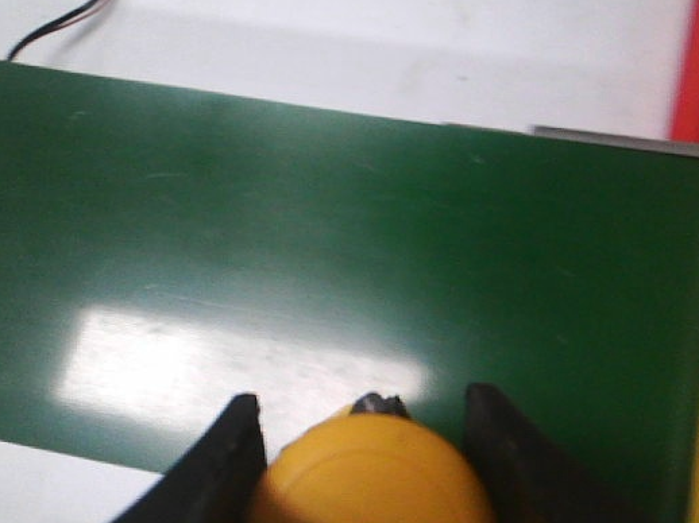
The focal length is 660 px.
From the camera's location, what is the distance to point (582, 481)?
82 mm

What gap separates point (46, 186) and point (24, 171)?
1.2 centimetres

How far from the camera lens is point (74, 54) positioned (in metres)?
0.351

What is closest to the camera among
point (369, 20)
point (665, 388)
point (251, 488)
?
point (251, 488)

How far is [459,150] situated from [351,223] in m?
0.048

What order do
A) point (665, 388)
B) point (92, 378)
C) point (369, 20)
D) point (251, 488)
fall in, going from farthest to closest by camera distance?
point (369, 20) → point (92, 378) → point (665, 388) → point (251, 488)

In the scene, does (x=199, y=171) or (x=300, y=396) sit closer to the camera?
(x=300, y=396)

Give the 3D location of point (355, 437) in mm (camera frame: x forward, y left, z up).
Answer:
(98, -1, -26)

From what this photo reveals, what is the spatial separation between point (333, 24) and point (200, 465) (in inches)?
11.43

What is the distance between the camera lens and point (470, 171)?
0.784ft

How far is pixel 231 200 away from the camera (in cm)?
25.0

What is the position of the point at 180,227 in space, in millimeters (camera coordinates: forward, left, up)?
(250, 64, 13)

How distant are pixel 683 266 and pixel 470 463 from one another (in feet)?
0.489

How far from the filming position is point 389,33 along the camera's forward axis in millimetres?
333

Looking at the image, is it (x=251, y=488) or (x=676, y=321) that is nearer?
(x=251, y=488)

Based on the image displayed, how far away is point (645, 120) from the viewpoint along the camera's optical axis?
0.305 meters

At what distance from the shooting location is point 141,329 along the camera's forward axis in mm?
243

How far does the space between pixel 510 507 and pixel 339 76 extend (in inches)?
10.87

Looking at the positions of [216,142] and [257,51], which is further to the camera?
[257,51]

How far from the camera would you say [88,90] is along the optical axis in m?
0.268

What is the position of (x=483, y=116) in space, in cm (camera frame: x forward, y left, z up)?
(31.6, -6.5, 7.0)

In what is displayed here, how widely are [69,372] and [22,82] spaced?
120 mm

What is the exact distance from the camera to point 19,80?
0.273 metres
